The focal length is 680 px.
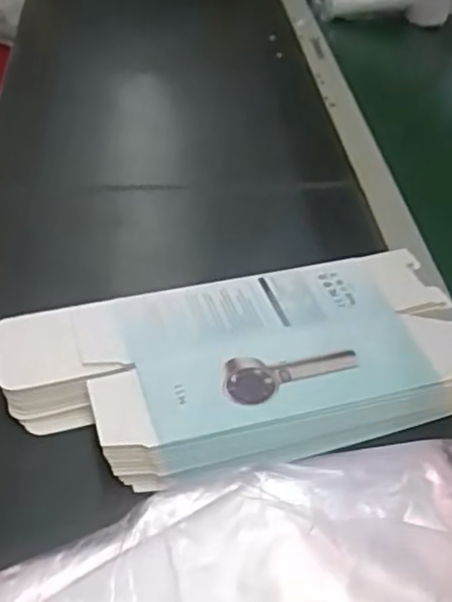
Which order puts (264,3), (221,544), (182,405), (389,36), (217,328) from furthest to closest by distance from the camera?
1. (389,36)
2. (264,3)
3. (217,328)
4. (182,405)
5. (221,544)

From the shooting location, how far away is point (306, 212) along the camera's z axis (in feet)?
1.908

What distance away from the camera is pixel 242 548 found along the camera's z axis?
28.6cm

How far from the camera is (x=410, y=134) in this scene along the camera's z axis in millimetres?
919

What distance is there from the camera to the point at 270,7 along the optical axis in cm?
78.6

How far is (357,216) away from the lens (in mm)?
579

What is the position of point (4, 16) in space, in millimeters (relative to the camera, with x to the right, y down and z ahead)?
(-389, -498, 1272)

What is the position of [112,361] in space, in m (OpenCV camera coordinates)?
(-0.063, 0.034, 0.379)

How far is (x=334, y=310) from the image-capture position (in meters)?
0.418

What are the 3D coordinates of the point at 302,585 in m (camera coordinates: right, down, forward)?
(0.032, 0.119, 0.275)

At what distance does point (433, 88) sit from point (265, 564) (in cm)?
71.3

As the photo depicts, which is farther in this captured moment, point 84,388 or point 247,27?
point 247,27

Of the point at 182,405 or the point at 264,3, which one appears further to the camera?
the point at 264,3

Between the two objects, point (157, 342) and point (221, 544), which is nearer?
point (221, 544)

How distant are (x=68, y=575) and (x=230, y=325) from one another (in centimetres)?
17.0

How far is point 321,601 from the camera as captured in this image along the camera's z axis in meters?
0.271

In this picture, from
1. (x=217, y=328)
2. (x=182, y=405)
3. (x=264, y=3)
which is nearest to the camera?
(x=182, y=405)

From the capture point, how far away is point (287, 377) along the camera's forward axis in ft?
1.238

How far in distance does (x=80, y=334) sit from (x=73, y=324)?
0.036ft

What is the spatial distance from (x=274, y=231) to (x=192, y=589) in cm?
37.6

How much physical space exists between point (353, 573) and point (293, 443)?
0.307 ft

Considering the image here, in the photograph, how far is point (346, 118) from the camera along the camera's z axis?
677 mm

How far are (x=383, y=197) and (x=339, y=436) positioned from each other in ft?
1.248
